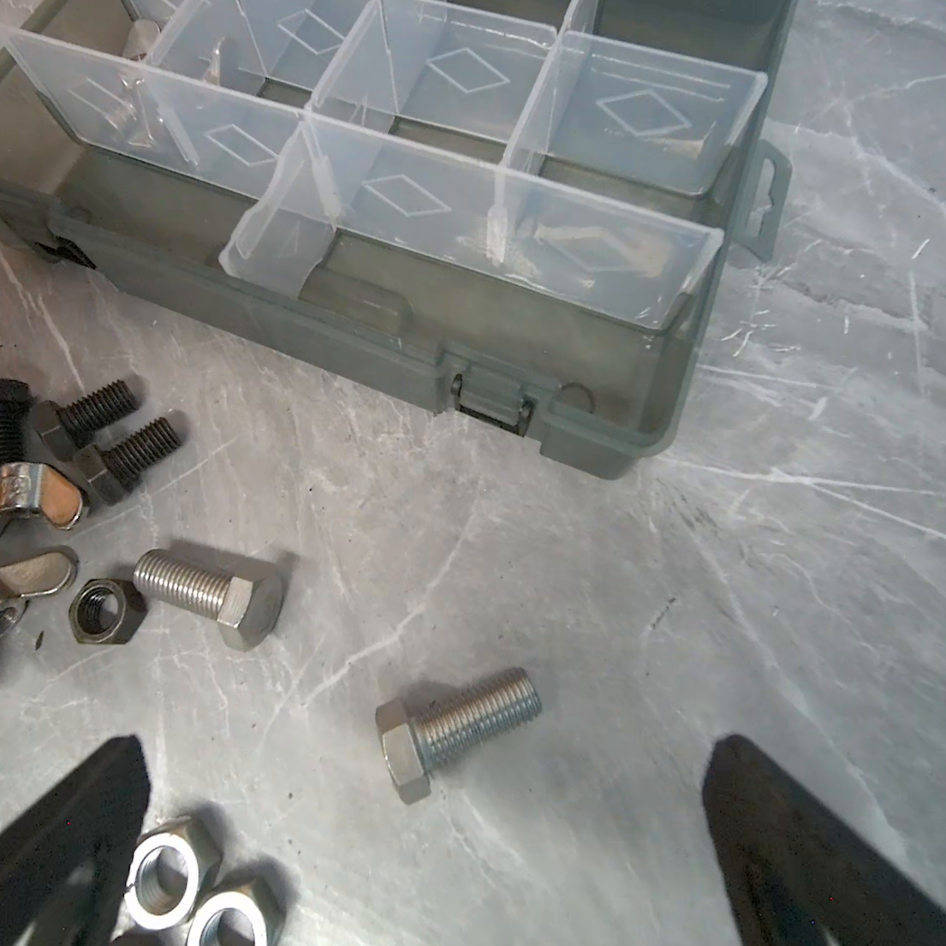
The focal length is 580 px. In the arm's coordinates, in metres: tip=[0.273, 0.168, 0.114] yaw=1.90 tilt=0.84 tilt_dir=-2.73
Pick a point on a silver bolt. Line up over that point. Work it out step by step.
Silver bolt: pixel (461, 721)
Going straight down, the gripper lands at: (446, 725)
Offset right in the image ≈ 0.004 m
Offset up in the image ≈ 0.001 m
Image right, in the arm's axes = (cos(yaw), sin(yaw)) = (cos(1.90), sin(1.90)) = (-0.323, 0.946)
Image up, in the arm's axes = (-sin(yaw), cos(yaw)) = (-0.946, -0.323)
Move = offset right · image right + offset up · image up = 0.004 · (-0.323, 0.946) + 0.001 · (-0.946, -0.323) = (-0.002, 0.003) m
Target = tip + move = (0.273, 0.168) + (-0.002, 0.003) = (0.271, 0.171) m
Distance to move = √((-0.002)² + 0.003²) = 0.004 m
Lined up to begin with (within 0.02 m)? 0.004 < 0.02, so yes
